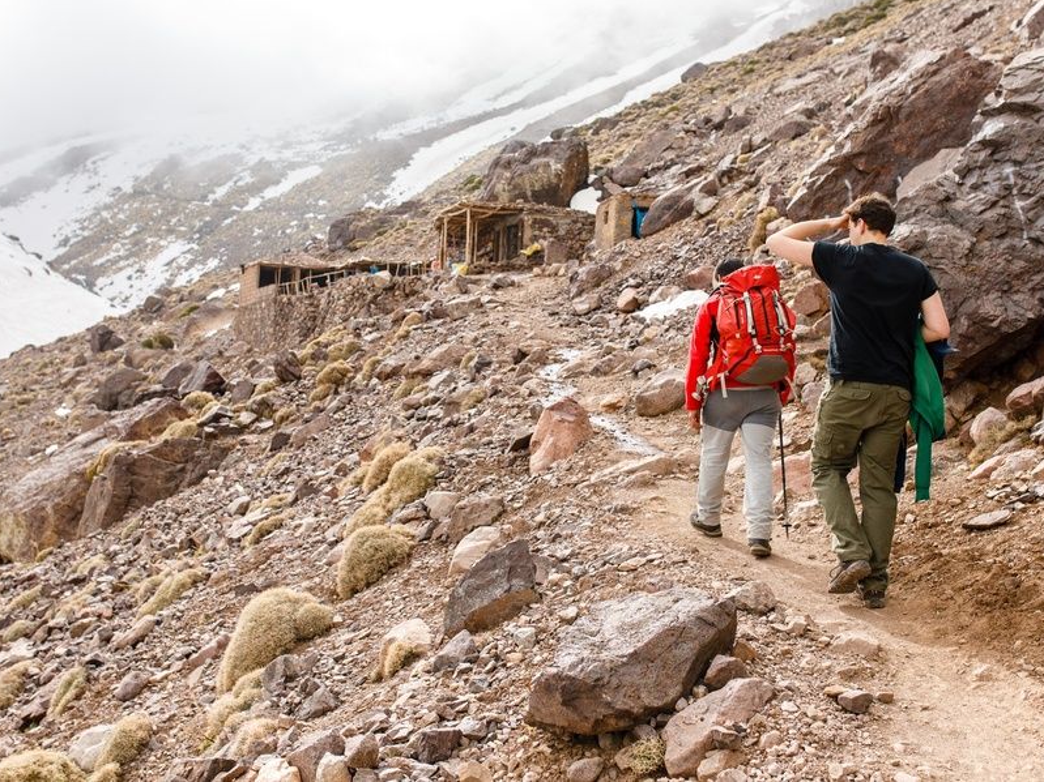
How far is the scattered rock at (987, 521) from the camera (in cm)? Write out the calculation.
Edges: (962, 527), (1013, 515)
Physical span ≈ 36.4 cm
Span in the image = √((1013 - 962)² + (527 - 515)²) = 52 px
Focal length ≈ 860 px
Depth = focal length · physical span / span in the image = 860 · 36.4 / 52 = 602.0 cm
